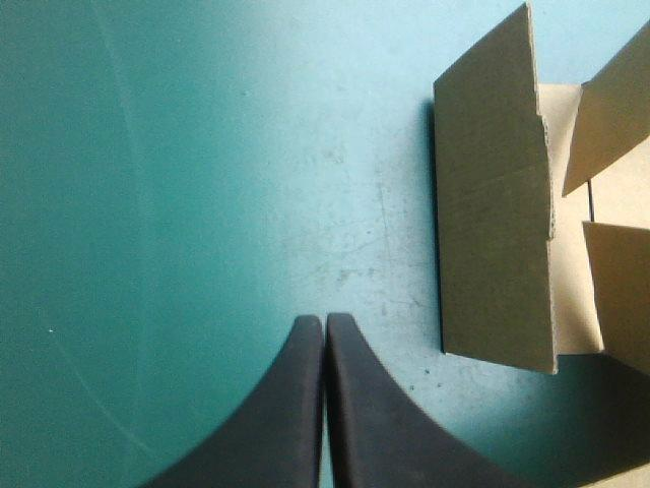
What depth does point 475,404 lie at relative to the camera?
31.7cm

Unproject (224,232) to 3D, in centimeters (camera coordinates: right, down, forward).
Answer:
(-6.2, 0.9, 32.6)

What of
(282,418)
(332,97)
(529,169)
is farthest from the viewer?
(332,97)

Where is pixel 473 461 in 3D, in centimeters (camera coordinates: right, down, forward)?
(1.9, 3.0, 6.3)

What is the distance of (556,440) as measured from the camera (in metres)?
0.316

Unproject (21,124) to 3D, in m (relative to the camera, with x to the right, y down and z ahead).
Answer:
(-0.193, -0.061, 0.329)

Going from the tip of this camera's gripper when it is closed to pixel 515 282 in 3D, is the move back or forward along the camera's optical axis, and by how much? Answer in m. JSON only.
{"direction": "forward", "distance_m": 0.133}

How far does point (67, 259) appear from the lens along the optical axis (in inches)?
12.33

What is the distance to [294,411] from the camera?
7.7 cm

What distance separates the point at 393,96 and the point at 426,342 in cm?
17.1

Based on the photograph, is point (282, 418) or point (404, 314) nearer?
point (282, 418)

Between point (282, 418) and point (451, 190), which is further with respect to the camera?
point (451, 190)

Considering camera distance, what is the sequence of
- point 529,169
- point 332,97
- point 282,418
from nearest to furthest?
point 282,418 < point 529,169 < point 332,97

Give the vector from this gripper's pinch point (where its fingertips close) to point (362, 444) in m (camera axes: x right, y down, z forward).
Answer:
(0.004, -0.001, -0.053)

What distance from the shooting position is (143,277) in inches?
12.41

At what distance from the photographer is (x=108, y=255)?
31.6 cm

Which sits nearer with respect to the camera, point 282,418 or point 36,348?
point 282,418

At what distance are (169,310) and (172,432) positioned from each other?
71 mm

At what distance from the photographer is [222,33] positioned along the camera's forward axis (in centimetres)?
35.6

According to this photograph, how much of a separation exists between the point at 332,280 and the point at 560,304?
151 millimetres

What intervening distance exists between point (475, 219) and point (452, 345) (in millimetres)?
81

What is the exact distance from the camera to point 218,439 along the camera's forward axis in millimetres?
69

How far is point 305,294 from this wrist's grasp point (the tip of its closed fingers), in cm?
20.3

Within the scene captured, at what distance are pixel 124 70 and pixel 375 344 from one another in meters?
0.247

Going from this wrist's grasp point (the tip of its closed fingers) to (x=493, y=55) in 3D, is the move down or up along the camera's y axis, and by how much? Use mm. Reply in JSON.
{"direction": "up", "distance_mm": 122}

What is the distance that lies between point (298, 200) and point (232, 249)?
0.054m

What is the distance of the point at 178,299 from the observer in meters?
0.314
